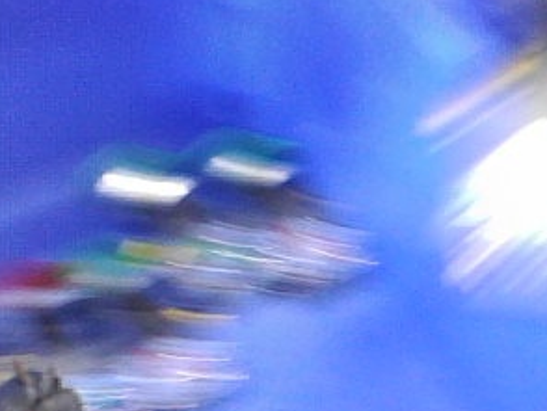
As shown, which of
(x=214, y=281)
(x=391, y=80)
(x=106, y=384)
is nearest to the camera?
(x=391, y=80)

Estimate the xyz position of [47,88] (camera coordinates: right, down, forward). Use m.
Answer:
(-0.094, -0.049, 0.399)

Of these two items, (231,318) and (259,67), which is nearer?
(231,318)

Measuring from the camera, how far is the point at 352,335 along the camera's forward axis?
415 millimetres

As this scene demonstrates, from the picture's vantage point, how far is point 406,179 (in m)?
0.367

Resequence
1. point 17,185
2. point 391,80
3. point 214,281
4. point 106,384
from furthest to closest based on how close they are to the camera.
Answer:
point 17,185
point 214,281
point 106,384
point 391,80

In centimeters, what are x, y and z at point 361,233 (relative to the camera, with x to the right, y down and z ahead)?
(4.1, 1.3, 41.7)

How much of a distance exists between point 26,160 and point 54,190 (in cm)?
2.8

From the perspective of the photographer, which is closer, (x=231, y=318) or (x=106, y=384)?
(x=106, y=384)

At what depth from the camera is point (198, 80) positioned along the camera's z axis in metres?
0.444

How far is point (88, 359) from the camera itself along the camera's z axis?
375 mm

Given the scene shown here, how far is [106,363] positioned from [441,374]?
0.146 metres

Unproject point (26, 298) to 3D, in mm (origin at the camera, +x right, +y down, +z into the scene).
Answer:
(-100, 38, 387)

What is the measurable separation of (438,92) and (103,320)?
6.67 inches

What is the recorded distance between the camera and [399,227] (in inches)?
15.36

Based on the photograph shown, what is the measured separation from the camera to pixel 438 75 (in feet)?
1.037

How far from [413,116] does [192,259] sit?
0.122 meters

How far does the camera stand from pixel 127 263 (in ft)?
1.309

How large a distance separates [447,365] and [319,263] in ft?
0.241

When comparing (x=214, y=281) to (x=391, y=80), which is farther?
(x=214, y=281)

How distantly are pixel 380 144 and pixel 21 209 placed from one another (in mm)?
178

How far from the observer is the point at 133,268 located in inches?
15.66

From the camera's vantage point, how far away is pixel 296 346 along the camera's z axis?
41.2 cm
